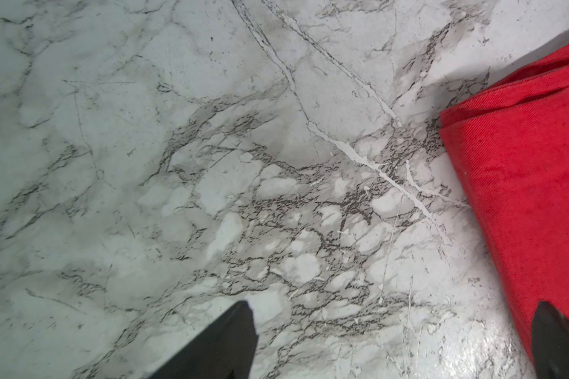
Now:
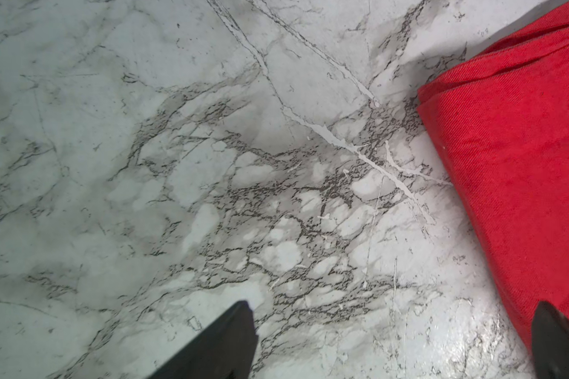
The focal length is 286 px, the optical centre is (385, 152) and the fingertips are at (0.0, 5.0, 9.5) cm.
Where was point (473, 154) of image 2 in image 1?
[494, 182]
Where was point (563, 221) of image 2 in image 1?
out of view
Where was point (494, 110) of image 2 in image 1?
[516, 139]
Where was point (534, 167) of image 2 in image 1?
[553, 196]
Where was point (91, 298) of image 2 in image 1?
[119, 298]
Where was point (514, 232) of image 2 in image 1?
[531, 259]
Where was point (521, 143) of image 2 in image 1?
[542, 172]
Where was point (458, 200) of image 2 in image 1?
[475, 223]
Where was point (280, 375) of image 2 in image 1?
out of view
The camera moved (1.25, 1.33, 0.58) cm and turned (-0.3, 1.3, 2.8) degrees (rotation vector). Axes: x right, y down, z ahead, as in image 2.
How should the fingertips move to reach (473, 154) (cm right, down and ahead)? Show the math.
Same point in image 1: (494, 182)
Lens distortion: small, but non-square pixels can throw off triangulation
Depth ≈ 19.9 cm
Right of the camera = (x − centre x) × depth ÷ focal length = (473 − 385) × 19.9 ÷ 286 = 6.1 cm
Down from the camera = (y − centre y) × depth ÷ focal length = (154 − 152) × 19.9 ÷ 286 = 0.1 cm
Offset = (right, down, depth) − fingertips = (6.1, 0.1, 19.9) − (0.0, 5.0, 9.5) = (6.1, -4.9, 10.4) cm
Between the fingers? no
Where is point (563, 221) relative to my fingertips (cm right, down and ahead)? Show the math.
Same point in image 1: out of view, so can't triangulate
Depth ≈ 22.1 cm
Right of the camera ≈ 13.7 cm
Down from the camera ≈ 4.9 cm
Offset = (right, down, depth) − fingertips = (13.7, 4.9, 22.1) − (0.0, 5.0, 9.5) = (13.7, -0.1, 12.6) cm
Between the fingers? no
